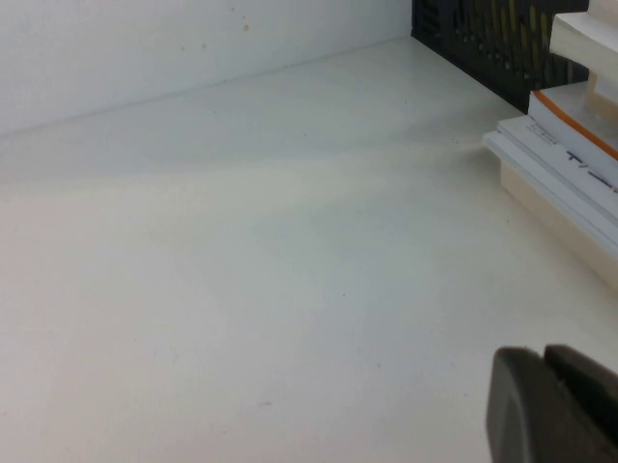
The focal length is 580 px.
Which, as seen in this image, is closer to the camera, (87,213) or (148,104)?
(87,213)

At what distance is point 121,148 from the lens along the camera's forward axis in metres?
0.482

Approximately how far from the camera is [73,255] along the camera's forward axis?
0.380 meters

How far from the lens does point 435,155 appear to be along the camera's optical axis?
0.449 metres

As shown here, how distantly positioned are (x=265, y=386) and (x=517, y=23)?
35.4cm

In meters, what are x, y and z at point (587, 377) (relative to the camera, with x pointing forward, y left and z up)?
(0.095, -0.045, -0.021)

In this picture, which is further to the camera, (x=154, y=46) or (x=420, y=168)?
(x=154, y=46)

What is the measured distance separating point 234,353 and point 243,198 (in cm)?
14.2

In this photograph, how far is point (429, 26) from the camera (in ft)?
1.948

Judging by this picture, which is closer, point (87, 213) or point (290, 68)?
point (87, 213)

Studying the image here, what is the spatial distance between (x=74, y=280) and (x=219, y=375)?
4.85 inches

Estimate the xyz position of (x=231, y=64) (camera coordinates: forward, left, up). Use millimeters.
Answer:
(570, 72, 175)

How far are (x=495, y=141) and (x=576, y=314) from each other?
4.77 inches

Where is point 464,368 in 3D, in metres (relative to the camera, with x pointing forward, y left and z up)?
(0.296, -0.080, -0.063)

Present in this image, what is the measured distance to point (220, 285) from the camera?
352mm

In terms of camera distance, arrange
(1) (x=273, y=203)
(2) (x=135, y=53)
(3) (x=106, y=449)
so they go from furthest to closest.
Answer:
(2) (x=135, y=53) > (1) (x=273, y=203) > (3) (x=106, y=449)

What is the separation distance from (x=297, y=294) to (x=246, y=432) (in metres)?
0.092

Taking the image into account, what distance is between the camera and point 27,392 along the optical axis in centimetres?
30.0

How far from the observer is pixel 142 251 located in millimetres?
380

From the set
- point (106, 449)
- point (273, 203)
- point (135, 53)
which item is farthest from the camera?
point (135, 53)

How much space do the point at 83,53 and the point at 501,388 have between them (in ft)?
1.635

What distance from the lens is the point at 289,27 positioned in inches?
22.64

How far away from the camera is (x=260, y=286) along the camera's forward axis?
0.349 m
